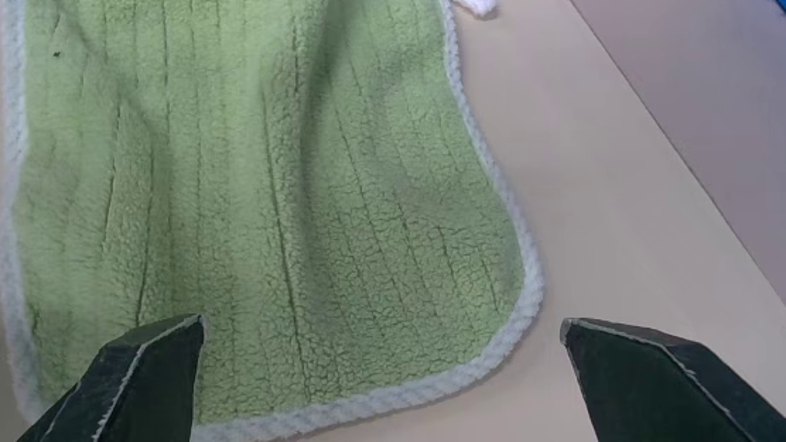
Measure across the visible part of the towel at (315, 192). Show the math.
Real span ~ 19.8 cm
Edges: (3, 192), (511, 192)
Apparent span = 511 - 3 = 508 px
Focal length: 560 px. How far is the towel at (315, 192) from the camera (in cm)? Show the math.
Depth = focal length * real span / apparent span = 560 * 19.8 / 508 = 21.8 cm
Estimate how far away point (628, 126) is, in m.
0.29
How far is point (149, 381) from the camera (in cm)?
7.2
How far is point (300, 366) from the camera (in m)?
0.19
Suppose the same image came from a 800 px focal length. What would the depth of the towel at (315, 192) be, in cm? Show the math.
Depth = focal length * real span / apparent span = 800 * 19.8 / 508 = 31.2 cm
